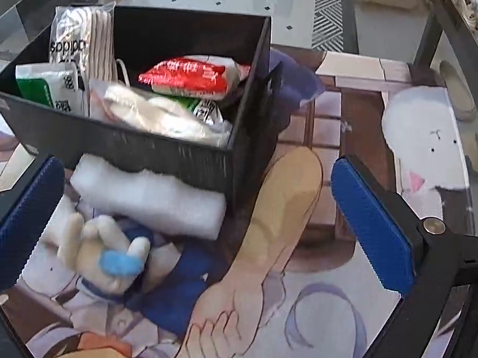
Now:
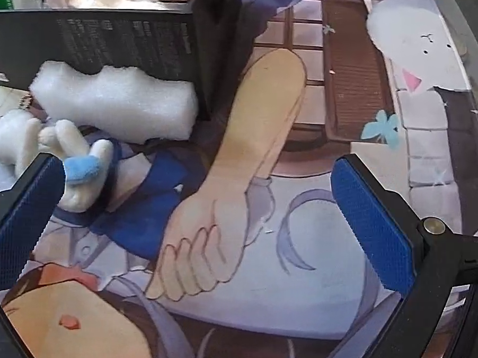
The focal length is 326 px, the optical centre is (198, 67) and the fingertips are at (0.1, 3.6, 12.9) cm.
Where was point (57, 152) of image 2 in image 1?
[97, 241]
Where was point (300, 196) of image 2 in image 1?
[308, 287]
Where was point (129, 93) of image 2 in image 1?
[167, 201]
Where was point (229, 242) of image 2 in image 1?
[245, 324]
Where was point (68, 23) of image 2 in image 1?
[111, 133]
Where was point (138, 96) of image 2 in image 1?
[174, 204]
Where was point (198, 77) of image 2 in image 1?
[230, 189]
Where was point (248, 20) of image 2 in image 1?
[273, 115]
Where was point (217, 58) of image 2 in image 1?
[245, 162]
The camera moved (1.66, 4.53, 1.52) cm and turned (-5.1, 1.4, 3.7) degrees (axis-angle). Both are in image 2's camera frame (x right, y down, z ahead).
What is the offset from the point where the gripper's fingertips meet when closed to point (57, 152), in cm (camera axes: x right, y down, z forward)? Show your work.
Match in image 1: (97, 241)
Lens distortion: too large to triangulate
Depth by eye ≈ 15.0 cm
Right of the camera ≈ -7.1 cm
Down from the camera ≈ 4.3 cm
From the fingertips = (right, down, depth) - fingertips = (-7.1, 4.3, 15.0) - (0.1, 3.6, 12.9) = (-7.2, 0.7, 2.1) cm
Between the fingers? no
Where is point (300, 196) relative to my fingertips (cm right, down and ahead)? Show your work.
Match in image 1: (308, 287)
Lens distortion: too large to triangulate
Depth by eye ≈ 14.3 cm
Right of the camera ≈ 4.9 cm
Down from the camera ≈ 6.2 cm
From the fingertips = (right, down, depth) - fingertips = (4.9, 6.2, 14.3) - (0.1, 3.6, 12.9) = (4.8, 2.6, 1.4) cm
Between the fingers? no
